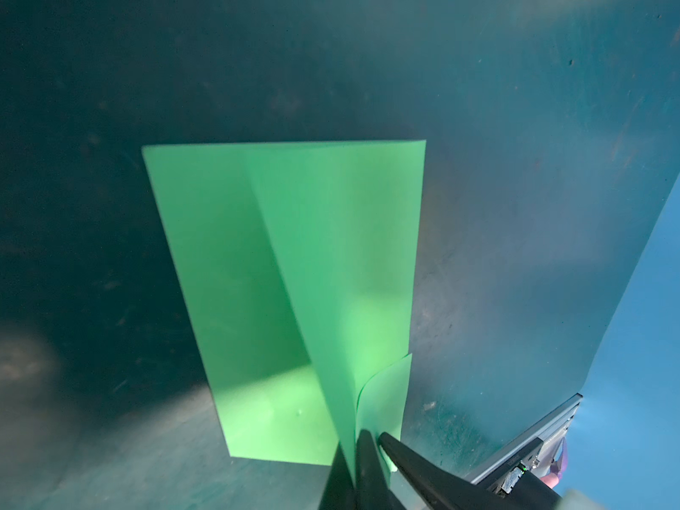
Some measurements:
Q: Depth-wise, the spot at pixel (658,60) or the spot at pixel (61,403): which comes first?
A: The spot at pixel (61,403) is closer to the camera.
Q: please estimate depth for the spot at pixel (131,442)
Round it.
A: Approximately 9 cm.
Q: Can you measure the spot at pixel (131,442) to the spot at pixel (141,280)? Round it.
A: They're about 5 cm apart.
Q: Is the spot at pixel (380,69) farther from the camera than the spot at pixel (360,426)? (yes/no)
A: no
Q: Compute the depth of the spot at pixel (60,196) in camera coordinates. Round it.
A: 7 cm.
